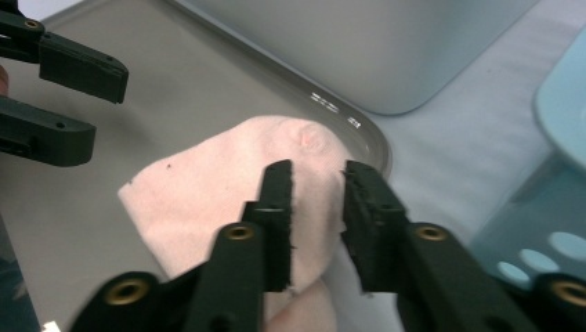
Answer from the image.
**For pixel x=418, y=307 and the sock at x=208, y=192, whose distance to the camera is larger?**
sock at x=208, y=192

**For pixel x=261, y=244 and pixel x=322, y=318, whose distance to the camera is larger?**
pixel x=322, y=318

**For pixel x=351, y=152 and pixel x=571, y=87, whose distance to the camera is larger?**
pixel x=351, y=152

